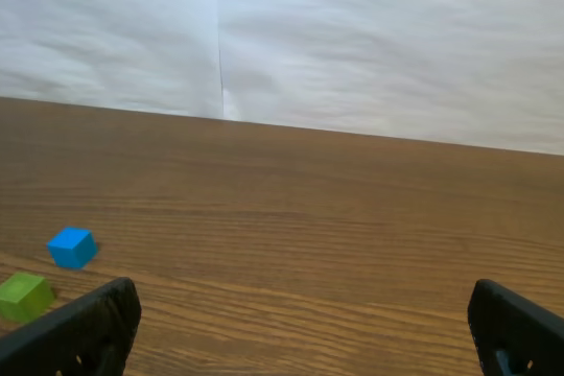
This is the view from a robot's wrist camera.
Increasing the gripper's distance from the green cube seen at 23,297 requires a lateral move to the right.
Horizontal side of the small blue cube seen at 71,247 where the fingertips appear: right
The vertical direction in the image that takes the gripper toward the green cube seen at 23,297 is down.
